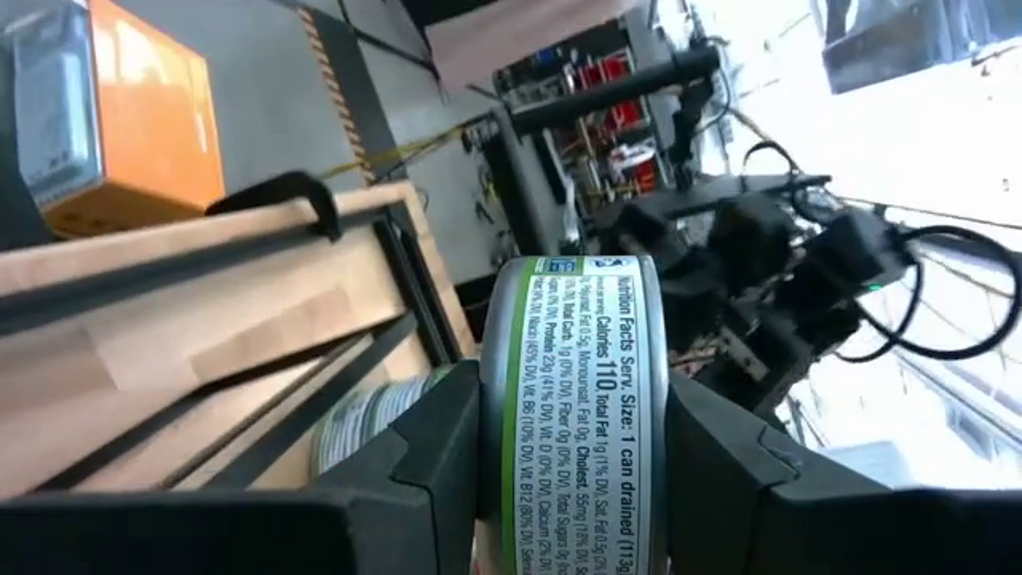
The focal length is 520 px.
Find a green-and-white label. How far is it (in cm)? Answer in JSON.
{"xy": [577, 494], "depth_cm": 8.4}
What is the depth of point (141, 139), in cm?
108.0
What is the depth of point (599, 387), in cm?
8.8
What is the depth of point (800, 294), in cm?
39.0
